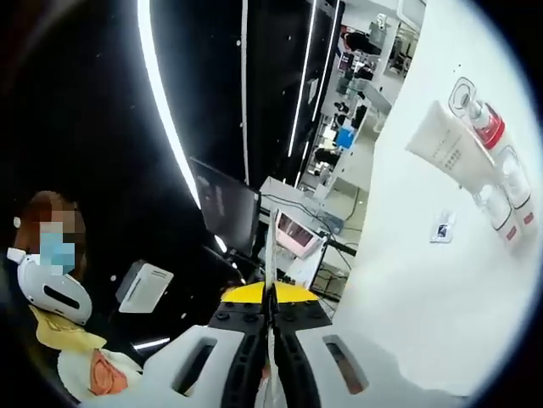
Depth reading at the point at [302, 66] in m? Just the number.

3.78

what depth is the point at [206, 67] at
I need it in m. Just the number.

1.84

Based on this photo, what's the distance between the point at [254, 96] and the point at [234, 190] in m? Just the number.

3.11

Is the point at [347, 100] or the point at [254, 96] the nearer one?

point at [254, 96]

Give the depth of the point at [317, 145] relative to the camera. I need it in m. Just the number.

5.57

